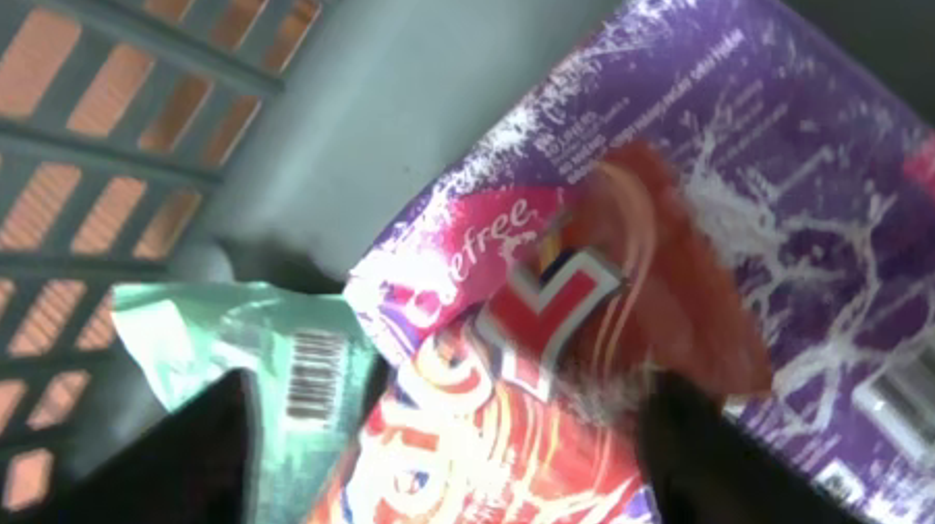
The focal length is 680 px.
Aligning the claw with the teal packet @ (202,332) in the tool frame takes 6.7cm to the left and 5.1cm down.
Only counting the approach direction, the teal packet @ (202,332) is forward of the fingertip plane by 7.8cm.
